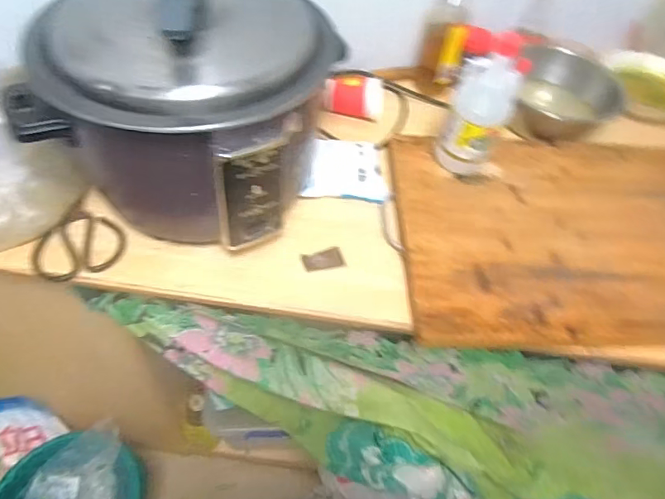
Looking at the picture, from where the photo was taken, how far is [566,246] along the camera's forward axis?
2.239ft

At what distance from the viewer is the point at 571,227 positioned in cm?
70.5

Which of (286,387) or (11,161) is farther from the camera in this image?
(286,387)

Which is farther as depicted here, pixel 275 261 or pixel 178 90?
pixel 275 261

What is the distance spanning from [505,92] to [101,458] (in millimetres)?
1005

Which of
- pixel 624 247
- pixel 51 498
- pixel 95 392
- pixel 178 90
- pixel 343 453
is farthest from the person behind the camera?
pixel 95 392

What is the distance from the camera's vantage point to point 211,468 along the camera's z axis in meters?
1.26

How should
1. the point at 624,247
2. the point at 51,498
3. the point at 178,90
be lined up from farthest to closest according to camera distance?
the point at 51,498
the point at 624,247
the point at 178,90

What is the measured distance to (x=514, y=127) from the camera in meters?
0.83

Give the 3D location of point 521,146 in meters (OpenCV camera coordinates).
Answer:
(0.315, -0.172, 0.787)

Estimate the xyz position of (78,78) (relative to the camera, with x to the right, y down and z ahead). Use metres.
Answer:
(-0.252, -0.172, 0.476)

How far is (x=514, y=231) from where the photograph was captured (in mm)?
689

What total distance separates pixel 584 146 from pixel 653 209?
15.6 cm

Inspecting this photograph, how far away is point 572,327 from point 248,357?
45.2cm

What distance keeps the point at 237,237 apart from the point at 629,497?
0.89 metres

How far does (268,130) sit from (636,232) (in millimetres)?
569

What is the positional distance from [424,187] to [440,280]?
159 mm

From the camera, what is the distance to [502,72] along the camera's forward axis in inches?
25.00

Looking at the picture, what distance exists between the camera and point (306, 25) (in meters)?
0.54

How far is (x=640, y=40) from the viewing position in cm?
102.7

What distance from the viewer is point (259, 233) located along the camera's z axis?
0.62 m

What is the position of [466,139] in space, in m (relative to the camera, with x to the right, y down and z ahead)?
(0.197, -0.162, 0.692)

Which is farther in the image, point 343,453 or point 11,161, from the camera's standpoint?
point 343,453
